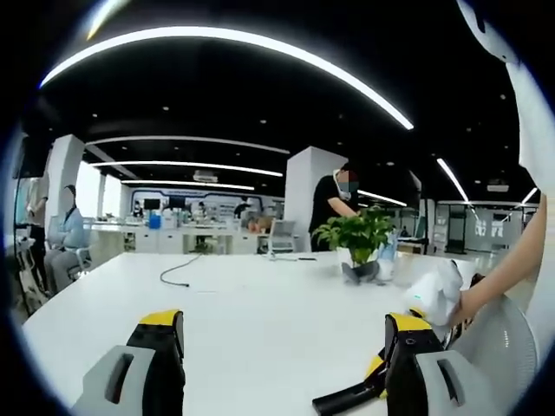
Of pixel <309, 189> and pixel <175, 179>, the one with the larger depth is pixel <175, 179>.
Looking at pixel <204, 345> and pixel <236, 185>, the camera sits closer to pixel <204, 345>.
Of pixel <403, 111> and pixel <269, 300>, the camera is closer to pixel <269, 300>.
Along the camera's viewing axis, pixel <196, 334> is 1.0ft out.
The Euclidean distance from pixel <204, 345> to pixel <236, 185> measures 18.1ft.
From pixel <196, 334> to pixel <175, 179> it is 18.5ft.
